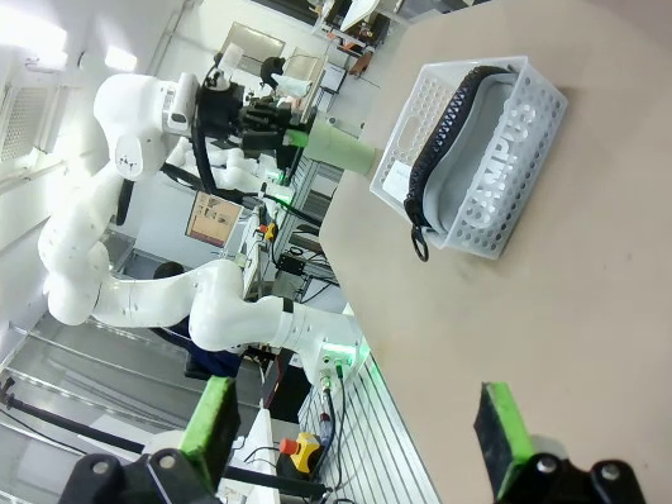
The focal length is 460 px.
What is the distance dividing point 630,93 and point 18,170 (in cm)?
329.5

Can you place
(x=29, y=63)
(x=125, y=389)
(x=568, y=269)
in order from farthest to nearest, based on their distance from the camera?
(x=125, y=389)
(x=29, y=63)
(x=568, y=269)

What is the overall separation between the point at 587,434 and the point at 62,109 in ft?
11.720

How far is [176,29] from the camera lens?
471.7 cm

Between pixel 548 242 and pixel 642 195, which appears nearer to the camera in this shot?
pixel 642 195

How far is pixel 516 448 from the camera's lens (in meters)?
0.098

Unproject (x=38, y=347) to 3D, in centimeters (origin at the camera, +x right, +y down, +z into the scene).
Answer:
(-245.9, 79.7, 317.5)

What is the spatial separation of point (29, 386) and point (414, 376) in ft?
11.507

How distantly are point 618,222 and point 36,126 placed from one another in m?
3.258

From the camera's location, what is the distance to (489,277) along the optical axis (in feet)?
1.531

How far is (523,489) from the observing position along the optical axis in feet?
0.303

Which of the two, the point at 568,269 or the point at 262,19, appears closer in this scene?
the point at 568,269

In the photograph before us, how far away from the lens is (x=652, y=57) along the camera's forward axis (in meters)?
0.314

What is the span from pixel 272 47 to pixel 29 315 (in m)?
3.964

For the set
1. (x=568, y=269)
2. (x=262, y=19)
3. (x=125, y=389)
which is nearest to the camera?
(x=568, y=269)

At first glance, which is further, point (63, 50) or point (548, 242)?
point (63, 50)

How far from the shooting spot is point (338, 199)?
1.116 meters

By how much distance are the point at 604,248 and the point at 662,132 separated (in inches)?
4.30

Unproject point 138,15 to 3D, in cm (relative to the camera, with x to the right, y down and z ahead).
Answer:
(-185.1, -221.9, 362.4)

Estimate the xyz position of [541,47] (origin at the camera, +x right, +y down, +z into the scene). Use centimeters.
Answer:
(25.4, -25.2, 48.7)

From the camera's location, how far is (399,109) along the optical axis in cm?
85.8

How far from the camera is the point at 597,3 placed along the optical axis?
395 mm

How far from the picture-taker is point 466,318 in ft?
1.581
